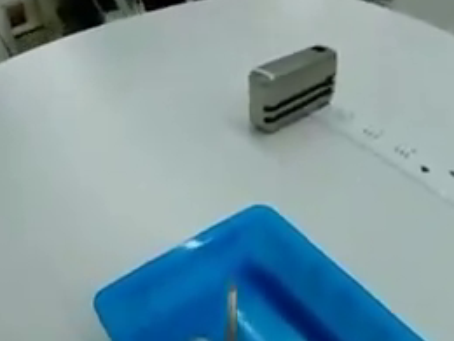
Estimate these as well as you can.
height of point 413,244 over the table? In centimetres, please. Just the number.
0
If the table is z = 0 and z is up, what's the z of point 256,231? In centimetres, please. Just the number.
4
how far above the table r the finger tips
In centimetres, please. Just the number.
8
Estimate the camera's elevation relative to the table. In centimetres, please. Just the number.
21
